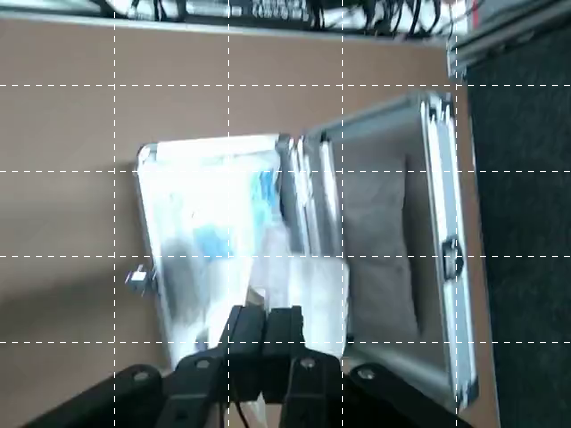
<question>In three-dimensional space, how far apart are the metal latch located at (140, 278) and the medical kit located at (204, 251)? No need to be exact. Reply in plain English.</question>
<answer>The straight-line distance between the metal latch located at (140, 278) and the medical kit located at (204, 251) is 7 centimetres.</answer>
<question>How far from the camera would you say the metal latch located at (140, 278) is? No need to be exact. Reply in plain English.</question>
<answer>The distance from the camera to the metal latch located at (140, 278) is 32 centimetres.</answer>
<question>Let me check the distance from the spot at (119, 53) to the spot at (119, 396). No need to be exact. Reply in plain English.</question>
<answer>The distance separating the spot at (119, 53) and the spot at (119, 396) is roughly 43 centimetres.</answer>
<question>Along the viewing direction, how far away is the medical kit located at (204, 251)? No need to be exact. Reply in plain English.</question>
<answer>The distance from the camera to the medical kit located at (204, 251) is 36 centimetres.</answer>
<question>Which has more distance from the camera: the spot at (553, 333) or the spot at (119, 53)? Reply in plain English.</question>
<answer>From the camera's viewpoint, the farther of the spot at (119, 53) and the spot at (553, 333) is the spot at (553, 333).</answer>
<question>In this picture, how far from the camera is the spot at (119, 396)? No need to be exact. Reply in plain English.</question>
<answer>Along the camera's viewing axis, the spot at (119, 396) is 9 centimetres out.</answer>
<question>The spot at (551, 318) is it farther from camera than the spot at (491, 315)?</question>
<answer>nope</answer>
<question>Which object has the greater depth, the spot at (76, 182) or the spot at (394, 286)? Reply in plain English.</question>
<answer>Measured from the camera, the farther of the spot at (76, 182) and the spot at (394, 286) is the spot at (76, 182).</answer>
